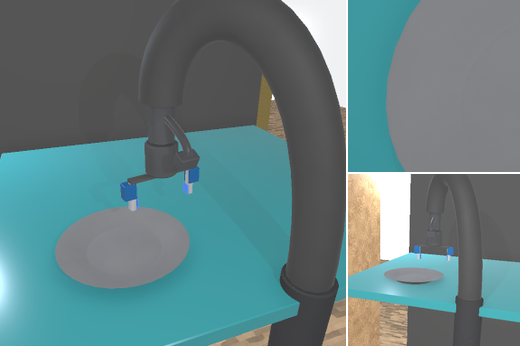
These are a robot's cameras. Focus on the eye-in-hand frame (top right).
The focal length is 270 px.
Tell me the distance from the viewpoint to the surface at (491, 36). (Unit: m) Number only.
0.186
Tell me the distance from the viewpoint to the surface at (513, 134). (Unit: m) Number only.
0.212
Tell me the distance from the viewpoint to the surface at (475, 161). (Unit: m) Number only.
0.222
Tell me the distance from the viewpoint to the surface at (396, 168). (Unit: m) Number only.
0.237
